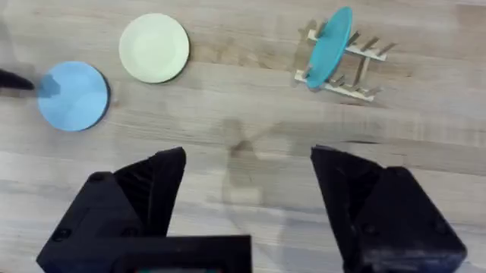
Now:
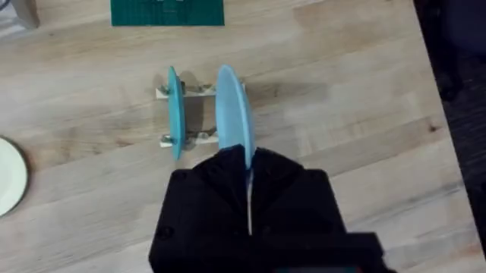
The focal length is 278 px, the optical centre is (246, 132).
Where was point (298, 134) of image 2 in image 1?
[416, 118]
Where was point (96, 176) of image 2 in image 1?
[233, 83]
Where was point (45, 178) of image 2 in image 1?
[196, 68]
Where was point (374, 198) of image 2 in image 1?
[468, 209]
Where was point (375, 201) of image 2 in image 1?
[468, 212]
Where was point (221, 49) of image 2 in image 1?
[376, 18]
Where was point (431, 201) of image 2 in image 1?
out of view
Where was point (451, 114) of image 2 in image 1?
out of view
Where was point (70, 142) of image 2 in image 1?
[225, 48]
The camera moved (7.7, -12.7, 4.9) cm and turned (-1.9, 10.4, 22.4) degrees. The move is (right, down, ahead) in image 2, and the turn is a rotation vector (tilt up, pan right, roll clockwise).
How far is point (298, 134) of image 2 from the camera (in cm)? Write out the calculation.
Same point in image 1: (416, 118)
Lens distortion: small
Corrected for the turn = (416, 118) rotated by (1.9, -10.4, -22.4) degrees = (337, 61)
Shift in y = 61 - 134 = -73 px
Pixels from centre = 61 - 132 = -71 px
Depth = (focal length × move down - pixels from centre × move ahead) / shift = (278 × (-12.7) - (-71) × 4.9) / (-73) = (-3530.6 - (-347.9)) / (-73) = -3182.7 / (-73) = 43.6 cm
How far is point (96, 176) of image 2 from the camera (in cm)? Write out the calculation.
Same point in image 1: (233, 83)
Lens distortion: small
Corrected for the turn = (233, 83) rotated by (1.9, -10.4, -22.4) degrees = (162, 91)
Shift in y = 91 - 176 = -85 px
Pixels from centre = 91 - 132 = -41 px
Depth = (focal length × move down - pixels from centre × move ahead) / shift = (278 × (-12.7) - (-41) × 4.9) / (-85) = (-3530.6 - (-200.9)) / (-85) = -3329.7 / (-85) = 39.2 cm
